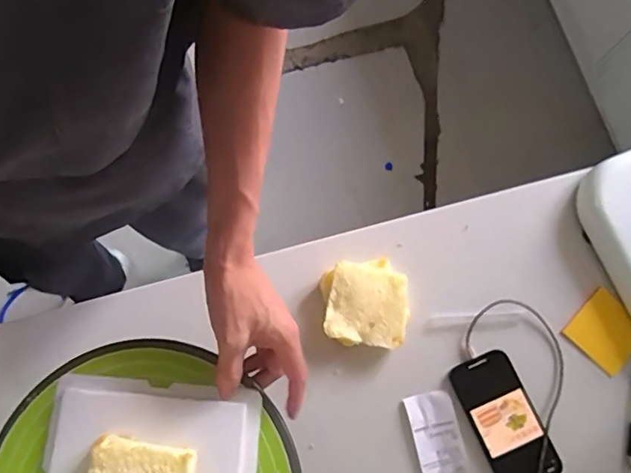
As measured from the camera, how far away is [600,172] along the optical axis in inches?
26.39

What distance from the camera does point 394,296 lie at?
628mm

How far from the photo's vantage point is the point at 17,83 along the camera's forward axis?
0.281 metres

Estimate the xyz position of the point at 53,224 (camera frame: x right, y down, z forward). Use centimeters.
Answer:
(-24.9, -1.2, 49.6)

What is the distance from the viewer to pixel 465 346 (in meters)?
0.639

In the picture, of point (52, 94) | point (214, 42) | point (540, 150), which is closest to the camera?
point (52, 94)

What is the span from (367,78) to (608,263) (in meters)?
1.075

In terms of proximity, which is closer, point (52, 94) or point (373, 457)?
point (52, 94)

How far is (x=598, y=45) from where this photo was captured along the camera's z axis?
4.827ft

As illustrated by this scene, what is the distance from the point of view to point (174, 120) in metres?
0.471

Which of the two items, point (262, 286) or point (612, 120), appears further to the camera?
point (612, 120)

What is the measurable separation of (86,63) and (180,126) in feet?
0.678

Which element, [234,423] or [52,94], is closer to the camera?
[52,94]

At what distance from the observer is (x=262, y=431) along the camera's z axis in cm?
49.4

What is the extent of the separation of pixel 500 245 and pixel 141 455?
0.472m

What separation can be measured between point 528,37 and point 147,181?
1.541 meters

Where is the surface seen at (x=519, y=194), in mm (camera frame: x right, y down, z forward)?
(260, -54, 694)

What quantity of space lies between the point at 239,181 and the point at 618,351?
50.2 cm

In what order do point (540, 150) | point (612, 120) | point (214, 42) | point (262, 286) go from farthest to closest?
point (540, 150) → point (612, 120) → point (262, 286) → point (214, 42)

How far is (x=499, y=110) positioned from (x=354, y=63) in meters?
0.508

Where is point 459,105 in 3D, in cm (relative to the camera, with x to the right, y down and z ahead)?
(48.5, -44.2, 181.6)

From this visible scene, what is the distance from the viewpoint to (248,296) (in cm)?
45.8

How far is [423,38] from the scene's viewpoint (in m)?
1.619
